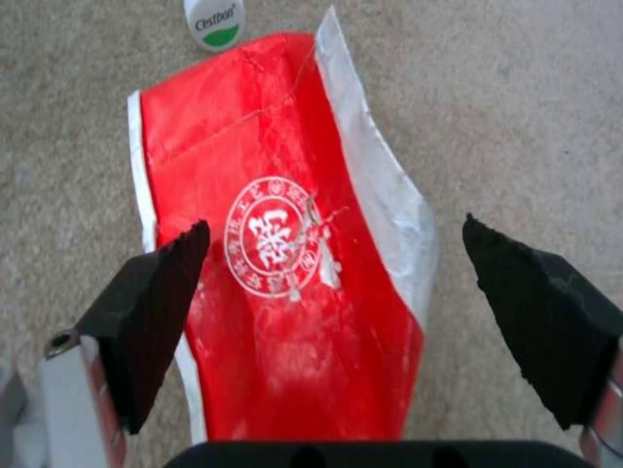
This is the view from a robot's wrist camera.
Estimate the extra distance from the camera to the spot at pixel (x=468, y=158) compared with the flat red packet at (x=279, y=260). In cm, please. 6.8
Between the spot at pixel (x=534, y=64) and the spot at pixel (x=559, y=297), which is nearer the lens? spot at pixel (x=559, y=297)
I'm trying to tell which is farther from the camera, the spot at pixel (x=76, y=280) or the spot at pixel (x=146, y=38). spot at pixel (x=146, y=38)
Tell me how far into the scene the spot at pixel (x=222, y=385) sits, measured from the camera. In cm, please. 12.4
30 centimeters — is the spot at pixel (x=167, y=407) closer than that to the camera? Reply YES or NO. YES.
